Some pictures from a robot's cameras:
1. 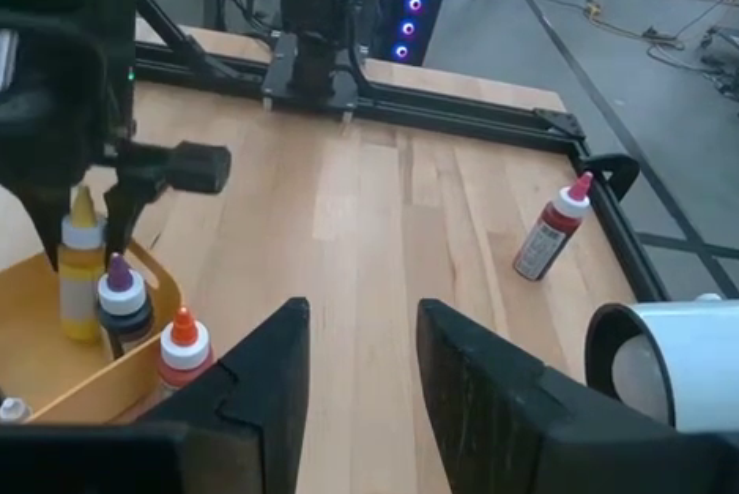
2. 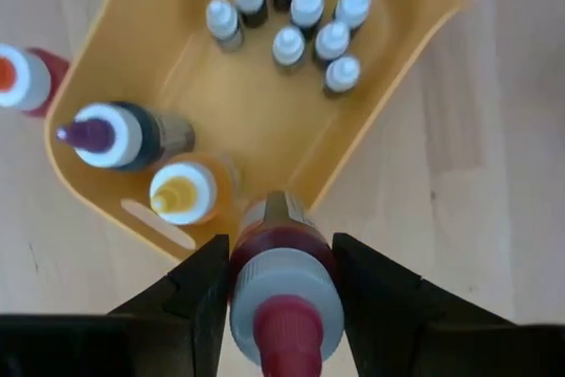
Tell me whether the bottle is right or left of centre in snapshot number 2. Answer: left
